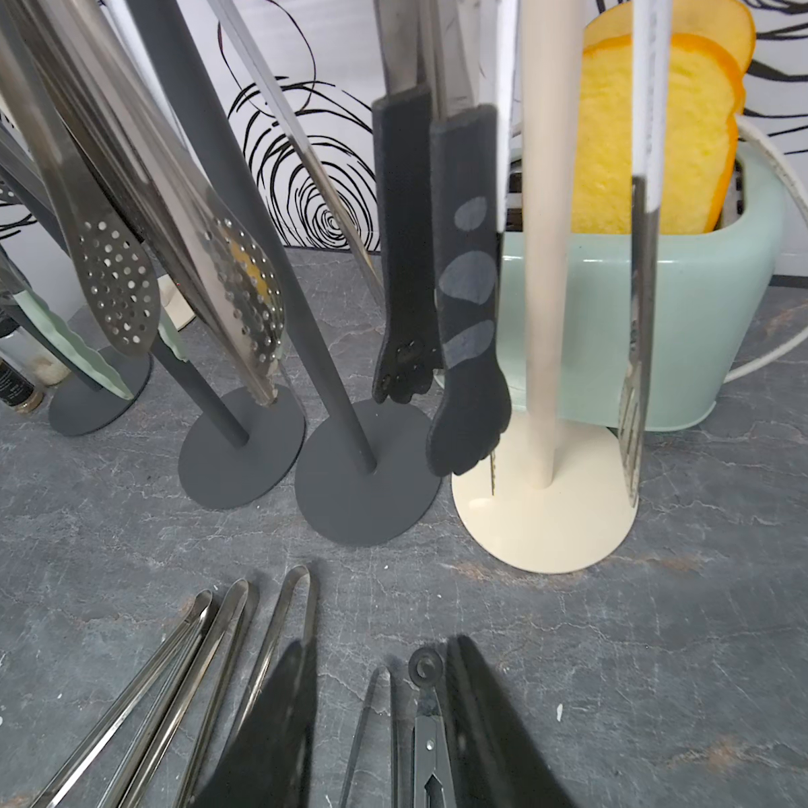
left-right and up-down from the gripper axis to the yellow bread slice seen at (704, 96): Right by 16.3 cm and up by 11.5 cm
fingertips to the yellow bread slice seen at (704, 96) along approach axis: 20.7 cm
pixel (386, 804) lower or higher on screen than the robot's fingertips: Lower
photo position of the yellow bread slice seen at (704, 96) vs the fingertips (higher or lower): Higher
